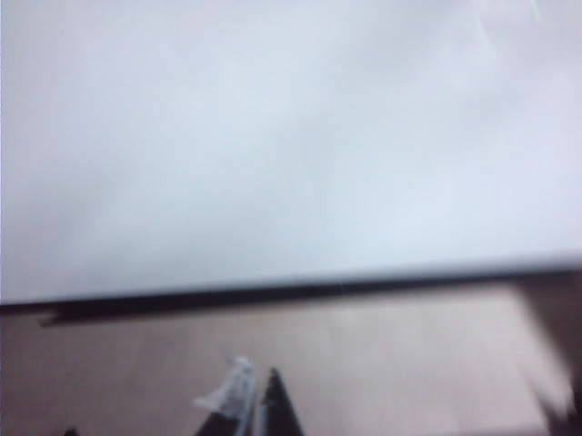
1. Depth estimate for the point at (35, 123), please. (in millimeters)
~379 mm
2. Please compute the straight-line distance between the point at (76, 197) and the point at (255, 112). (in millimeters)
~206 mm
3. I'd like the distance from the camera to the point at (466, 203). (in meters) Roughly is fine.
~0.43 m
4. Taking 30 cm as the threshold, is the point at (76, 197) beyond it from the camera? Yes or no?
Yes
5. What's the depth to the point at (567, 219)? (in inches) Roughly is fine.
~18 in
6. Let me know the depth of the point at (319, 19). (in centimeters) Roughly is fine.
~33 cm
